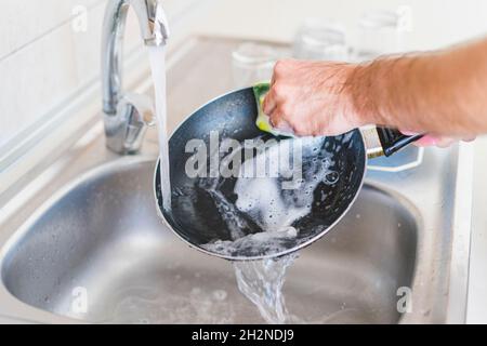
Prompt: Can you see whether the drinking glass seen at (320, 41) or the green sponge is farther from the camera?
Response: drinking glass

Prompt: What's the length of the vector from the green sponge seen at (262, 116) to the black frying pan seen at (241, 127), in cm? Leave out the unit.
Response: 3

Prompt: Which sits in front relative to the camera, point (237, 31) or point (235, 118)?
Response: point (235, 118)

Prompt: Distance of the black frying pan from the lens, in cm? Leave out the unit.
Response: 120

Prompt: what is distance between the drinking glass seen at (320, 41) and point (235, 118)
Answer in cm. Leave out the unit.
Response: 39

